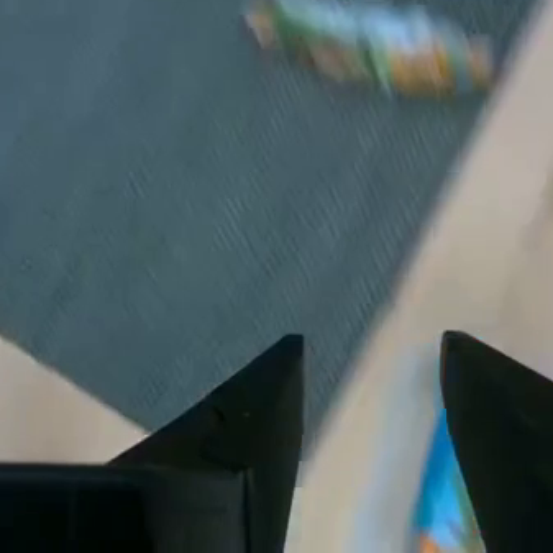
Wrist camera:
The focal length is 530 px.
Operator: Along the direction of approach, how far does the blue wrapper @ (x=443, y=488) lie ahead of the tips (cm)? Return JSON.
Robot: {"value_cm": 12}
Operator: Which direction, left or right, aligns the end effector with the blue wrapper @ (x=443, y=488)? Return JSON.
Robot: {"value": "right"}
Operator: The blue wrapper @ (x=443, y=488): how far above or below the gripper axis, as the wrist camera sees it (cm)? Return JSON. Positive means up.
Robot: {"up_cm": -15}
